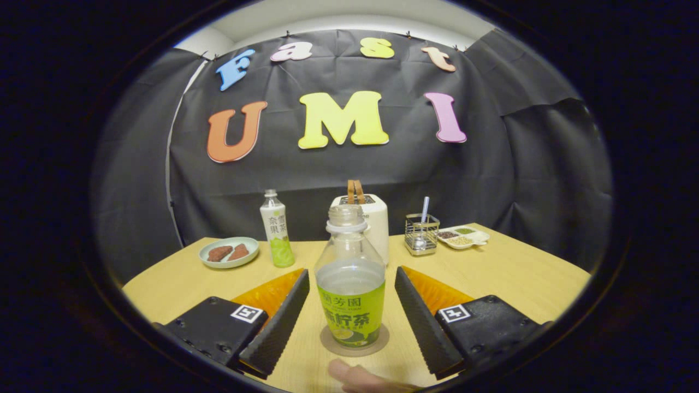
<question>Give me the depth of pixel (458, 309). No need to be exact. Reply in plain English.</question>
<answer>From where the picture was taken, pixel (458, 309) is about 6 cm away.</answer>
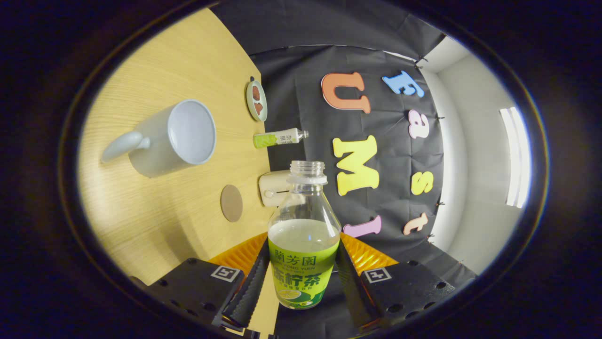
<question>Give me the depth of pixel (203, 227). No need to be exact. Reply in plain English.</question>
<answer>From where the picture was taken, pixel (203, 227) is about 20 cm away.</answer>
